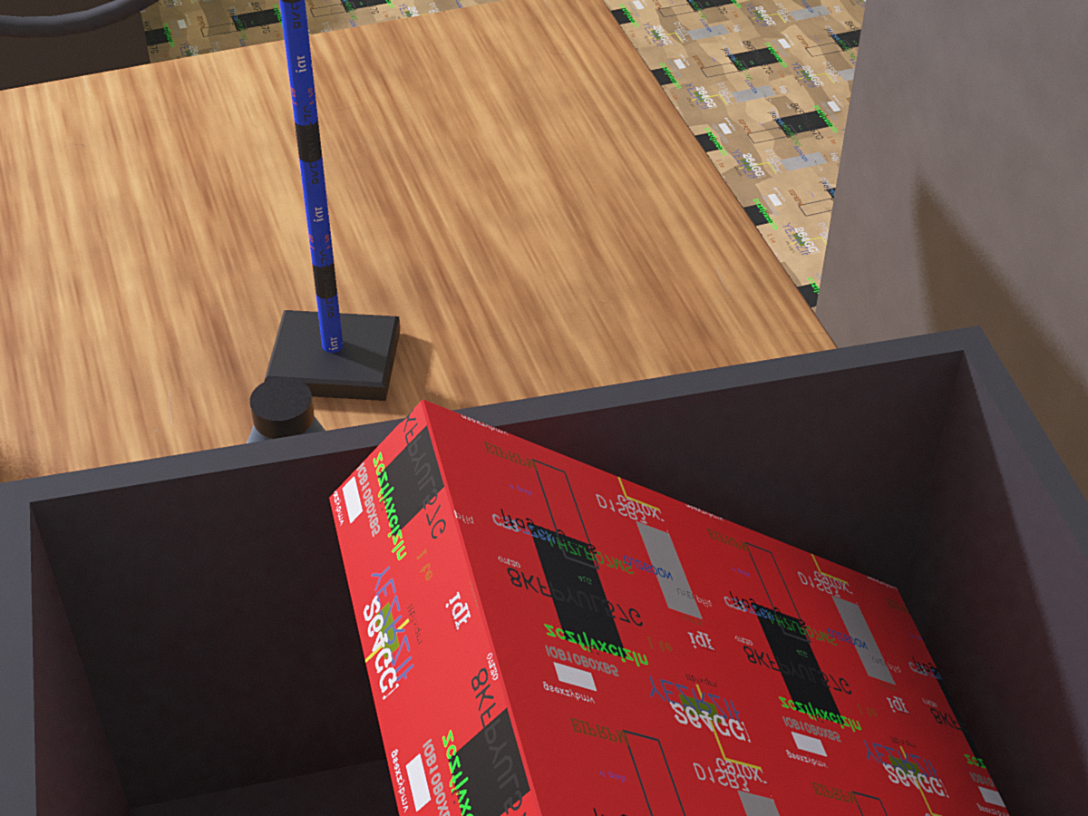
Check whether the spot at (172, 652) lies at a greater depth than the spot at (612, 335). Answer in JSON.
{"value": false}
Camera-to-spot at (820, 669) range, in inches? Answer in JSON.
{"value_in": 25.4}
depth of the spot at (154, 718)
(Unit: inches) Answer in JSON.
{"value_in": 29.0}
Taking 50 inches as the threshold, is the spot at (1031, 752) beyond it from the camera? Answer in JSON.
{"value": false}
Based on this photo, what's the distance between the spot at (612, 335) and the spot at (910, 672), in inches? Answer in JSON.
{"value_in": 14.5}
is the spot at (910, 672) further away than 60 inches from cam
Answer in JSON.
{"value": false}
